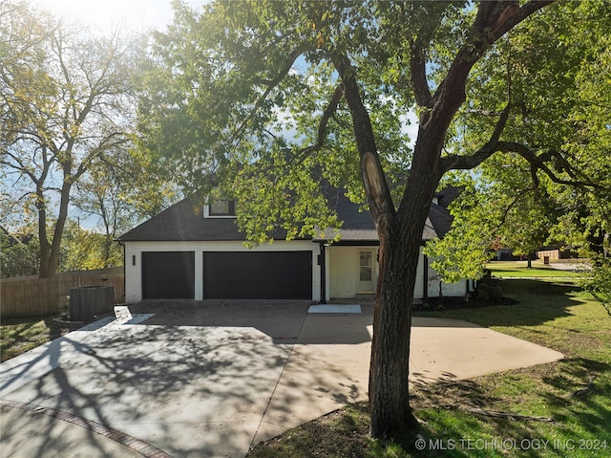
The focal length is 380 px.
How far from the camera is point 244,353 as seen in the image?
7.86 metres

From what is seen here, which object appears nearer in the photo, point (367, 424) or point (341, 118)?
point (367, 424)

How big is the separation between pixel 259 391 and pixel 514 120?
661 cm

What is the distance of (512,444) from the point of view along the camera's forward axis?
4.06 metres

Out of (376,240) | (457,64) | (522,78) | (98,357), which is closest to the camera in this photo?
(457,64)

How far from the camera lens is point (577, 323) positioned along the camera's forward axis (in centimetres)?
1030

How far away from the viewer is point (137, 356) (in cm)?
785

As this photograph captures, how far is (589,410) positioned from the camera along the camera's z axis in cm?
483

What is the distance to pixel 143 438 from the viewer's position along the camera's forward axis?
14.7 ft

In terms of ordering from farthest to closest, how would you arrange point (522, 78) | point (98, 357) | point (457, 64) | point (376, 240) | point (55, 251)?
point (55, 251) > point (376, 240) > point (98, 357) > point (522, 78) > point (457, 64)

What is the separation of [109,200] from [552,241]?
26.1m

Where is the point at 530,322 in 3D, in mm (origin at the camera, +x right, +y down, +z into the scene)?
(6159, 2563, 10477)

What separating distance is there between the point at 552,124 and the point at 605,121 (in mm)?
875

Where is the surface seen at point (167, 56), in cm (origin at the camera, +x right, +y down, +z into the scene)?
(-207, -258, 573)

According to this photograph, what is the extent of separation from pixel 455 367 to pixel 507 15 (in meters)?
5.51

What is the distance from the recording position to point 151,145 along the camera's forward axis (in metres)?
5.82

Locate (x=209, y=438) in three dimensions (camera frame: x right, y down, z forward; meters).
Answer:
(-1.11, 2.42, 4.43)

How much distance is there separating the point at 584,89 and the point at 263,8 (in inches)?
238

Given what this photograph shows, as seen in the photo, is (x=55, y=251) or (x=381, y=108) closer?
(x=381, y=108)

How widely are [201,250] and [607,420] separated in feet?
42.4

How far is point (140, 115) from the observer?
616 cm

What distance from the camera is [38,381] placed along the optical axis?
648cm

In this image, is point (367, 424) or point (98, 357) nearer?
point (367, 424)
